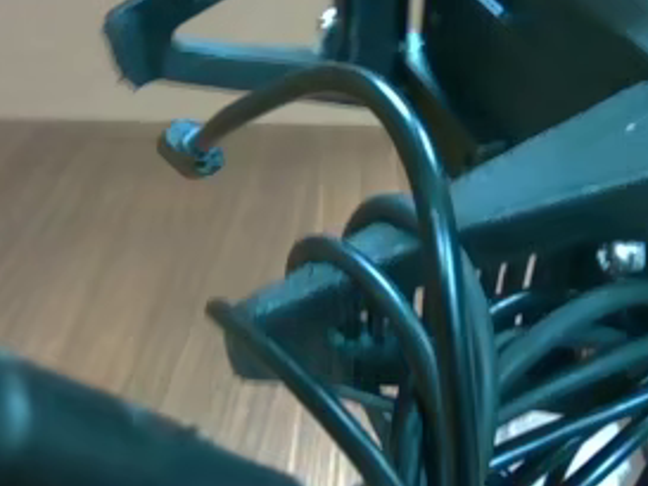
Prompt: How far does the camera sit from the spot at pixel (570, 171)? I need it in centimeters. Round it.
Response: 11 cm.

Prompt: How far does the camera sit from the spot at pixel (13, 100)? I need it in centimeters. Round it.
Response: 87 cm.

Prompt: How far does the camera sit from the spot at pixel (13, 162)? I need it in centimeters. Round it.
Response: 80 cm.

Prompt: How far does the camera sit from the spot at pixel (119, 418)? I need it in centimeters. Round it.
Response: 7 cm.

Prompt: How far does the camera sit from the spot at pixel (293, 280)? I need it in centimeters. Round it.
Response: 12 cm.

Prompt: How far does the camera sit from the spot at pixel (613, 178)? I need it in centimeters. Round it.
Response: 11 cm.

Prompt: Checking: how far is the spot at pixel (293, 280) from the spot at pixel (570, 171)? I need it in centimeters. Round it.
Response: 5 cm.

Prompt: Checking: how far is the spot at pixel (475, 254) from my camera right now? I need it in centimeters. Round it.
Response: 12 cm.

